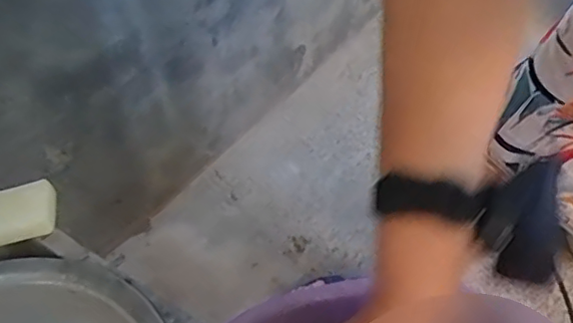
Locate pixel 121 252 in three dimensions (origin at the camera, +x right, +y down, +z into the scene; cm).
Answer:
(-31.8, 17.5, 111.1)

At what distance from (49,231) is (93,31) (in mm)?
360

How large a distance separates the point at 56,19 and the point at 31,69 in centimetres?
8.2

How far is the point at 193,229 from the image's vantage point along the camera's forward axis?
1.15 metres

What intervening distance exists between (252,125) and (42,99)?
1.894 feet

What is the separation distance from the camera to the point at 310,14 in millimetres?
1356

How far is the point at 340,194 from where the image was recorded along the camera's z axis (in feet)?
3.99

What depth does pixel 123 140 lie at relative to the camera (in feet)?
3.37

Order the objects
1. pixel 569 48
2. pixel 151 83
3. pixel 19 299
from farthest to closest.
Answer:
pixel 151 83, pixel 19 299, pixel 569 48

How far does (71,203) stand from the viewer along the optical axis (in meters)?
0.97

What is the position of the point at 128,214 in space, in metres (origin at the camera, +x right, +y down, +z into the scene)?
(-0.308, 0.102, 1.121)

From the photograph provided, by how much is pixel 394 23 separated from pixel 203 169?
0.99 meters

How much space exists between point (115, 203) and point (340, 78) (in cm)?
67.5

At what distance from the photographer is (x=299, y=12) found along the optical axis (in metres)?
1.32

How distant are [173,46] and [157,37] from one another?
4.2cm

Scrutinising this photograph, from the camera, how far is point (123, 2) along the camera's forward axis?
0.91 m

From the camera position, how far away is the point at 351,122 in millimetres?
1338

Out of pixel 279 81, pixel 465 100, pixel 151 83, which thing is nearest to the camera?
pixel 465 100

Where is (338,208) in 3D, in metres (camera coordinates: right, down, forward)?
(0.110, 0.098, 1.194)

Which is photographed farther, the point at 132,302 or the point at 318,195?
the point at 318,195

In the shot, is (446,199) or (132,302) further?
(132,302)

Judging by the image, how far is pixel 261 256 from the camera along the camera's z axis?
1.13 metres

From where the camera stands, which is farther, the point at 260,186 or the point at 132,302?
the point at 260,186
